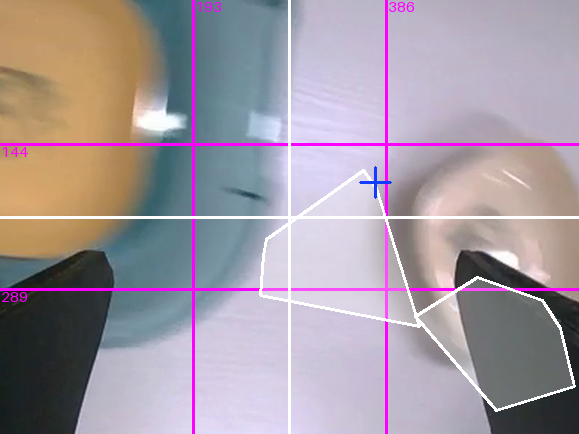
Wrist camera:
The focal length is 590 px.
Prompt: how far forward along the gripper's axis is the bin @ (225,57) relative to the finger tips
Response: 7.0 inches

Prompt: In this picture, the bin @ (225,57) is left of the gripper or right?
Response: Left

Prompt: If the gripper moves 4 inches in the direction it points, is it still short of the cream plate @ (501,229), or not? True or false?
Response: True

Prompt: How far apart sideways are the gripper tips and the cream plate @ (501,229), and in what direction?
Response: 6.2 inches right

